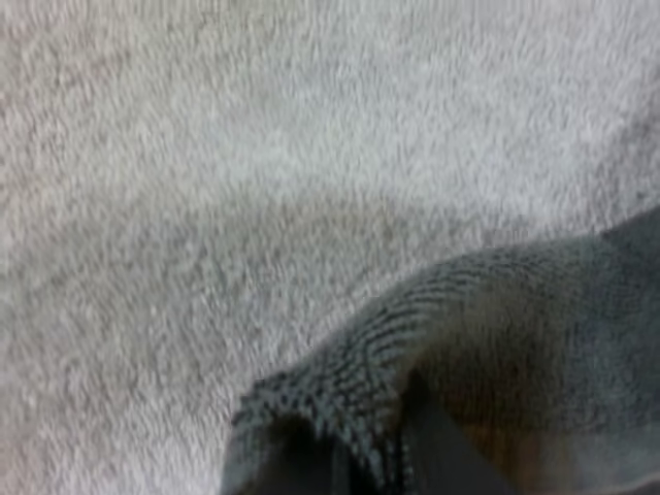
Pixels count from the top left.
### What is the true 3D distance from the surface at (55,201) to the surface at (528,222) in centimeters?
14.6cm.

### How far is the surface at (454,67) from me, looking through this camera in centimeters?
20.0cm.

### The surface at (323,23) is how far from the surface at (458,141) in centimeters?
5.6cm.

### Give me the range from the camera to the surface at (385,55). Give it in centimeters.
19.7cm.

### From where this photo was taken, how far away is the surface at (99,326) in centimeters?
18.7cm.

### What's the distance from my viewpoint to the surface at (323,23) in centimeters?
19.5cm.

